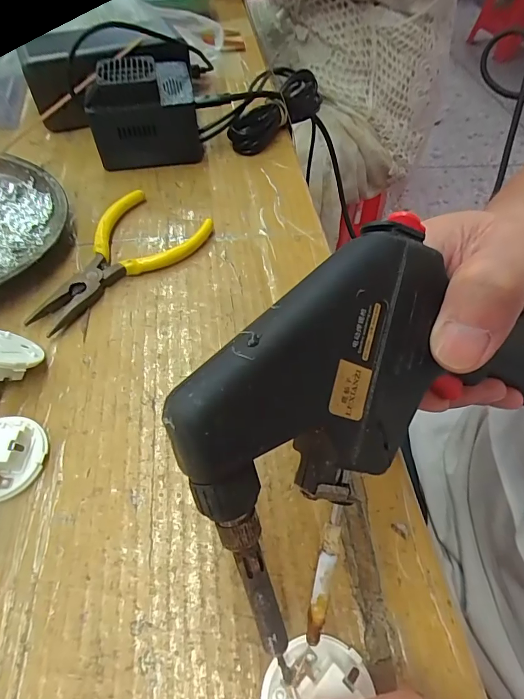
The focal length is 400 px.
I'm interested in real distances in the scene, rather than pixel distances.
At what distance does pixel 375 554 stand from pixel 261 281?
161 mm

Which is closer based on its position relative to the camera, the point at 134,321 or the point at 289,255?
the point at 134,321

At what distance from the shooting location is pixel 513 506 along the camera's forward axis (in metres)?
0.251

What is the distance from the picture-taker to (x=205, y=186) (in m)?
0.303

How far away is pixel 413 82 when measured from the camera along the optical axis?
0.695m

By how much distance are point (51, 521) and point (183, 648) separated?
0.239ft

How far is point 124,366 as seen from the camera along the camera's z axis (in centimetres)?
21.3

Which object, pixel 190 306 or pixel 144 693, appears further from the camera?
pixel 190 306

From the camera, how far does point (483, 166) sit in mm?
1785

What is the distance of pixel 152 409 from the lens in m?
0.199

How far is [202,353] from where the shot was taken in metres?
0.219

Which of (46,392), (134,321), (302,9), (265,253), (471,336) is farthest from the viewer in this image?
(302,9)

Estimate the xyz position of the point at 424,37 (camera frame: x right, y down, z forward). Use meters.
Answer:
(0.266, -0.511, 0.658)

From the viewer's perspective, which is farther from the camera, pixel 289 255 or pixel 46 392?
pixel 289 255

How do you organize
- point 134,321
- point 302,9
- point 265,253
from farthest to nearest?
point 302,9
point 265,253
point 134,321

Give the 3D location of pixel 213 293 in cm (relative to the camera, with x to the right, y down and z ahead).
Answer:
(-2.9, -3.4, 24.4)

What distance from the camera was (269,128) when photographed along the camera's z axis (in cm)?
32.8

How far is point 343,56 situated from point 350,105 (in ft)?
0.224

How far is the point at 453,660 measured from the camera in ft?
0.482

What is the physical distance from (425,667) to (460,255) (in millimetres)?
156

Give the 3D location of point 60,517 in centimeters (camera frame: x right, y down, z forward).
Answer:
(-8.5, 7.1, 16.9)

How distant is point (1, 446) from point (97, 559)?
0.062 meters

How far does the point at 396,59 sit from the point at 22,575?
81.8 centimetres
